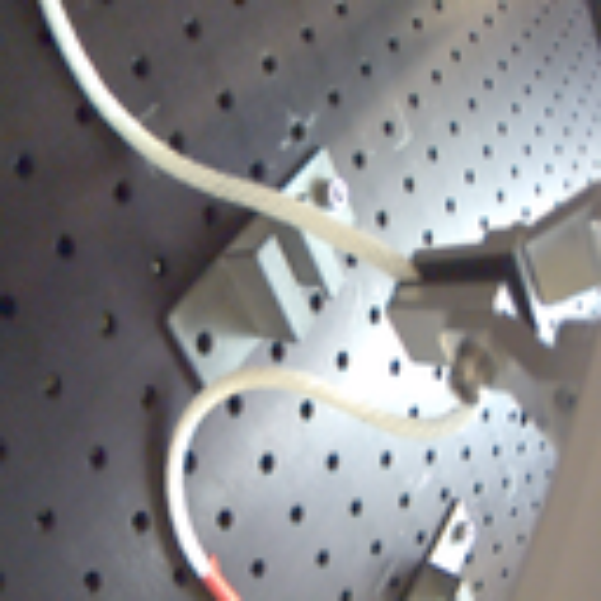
Question: Need depth of the spot at pixel (406,115) from the camera.
Answer: 245 mm

Question: I want to know how far the spot at pixel (152,382) is from the camera.
Answer: 170 mm

Question: For my depth test, please say which of the spot at pixel (260,326) and the spot at pixel (401,462) is the farther object.
Answer: the spot at pixel (401,462)

Question: Looking at this photo, what's the depth of the spot at pixel (335,288)?
Answer: 182 mm

